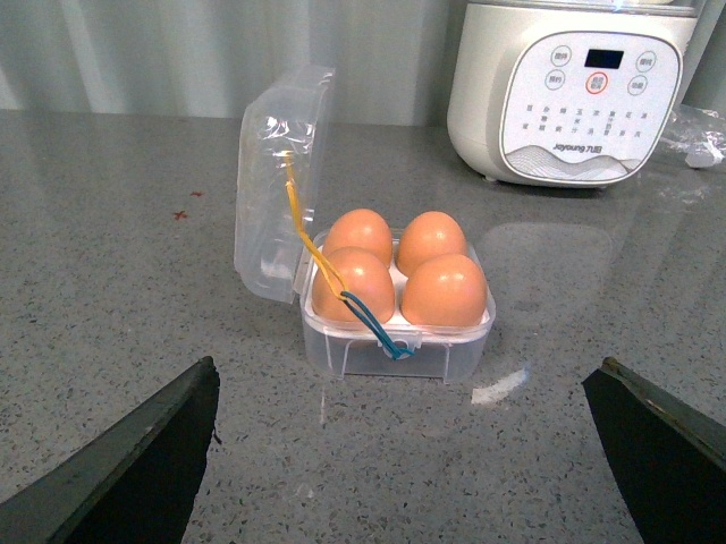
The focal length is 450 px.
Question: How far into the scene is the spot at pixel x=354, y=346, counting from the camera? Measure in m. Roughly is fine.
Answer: 0.22 m

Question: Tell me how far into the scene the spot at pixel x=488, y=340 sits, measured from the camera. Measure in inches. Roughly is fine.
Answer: 10 in

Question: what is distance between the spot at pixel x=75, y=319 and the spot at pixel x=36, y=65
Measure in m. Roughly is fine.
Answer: 0.58 m

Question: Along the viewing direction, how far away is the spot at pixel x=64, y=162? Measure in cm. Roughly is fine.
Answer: 48 cm

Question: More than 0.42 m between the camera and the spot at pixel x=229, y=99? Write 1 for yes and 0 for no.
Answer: 1

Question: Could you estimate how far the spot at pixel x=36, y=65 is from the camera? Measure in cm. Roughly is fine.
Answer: 64 cm

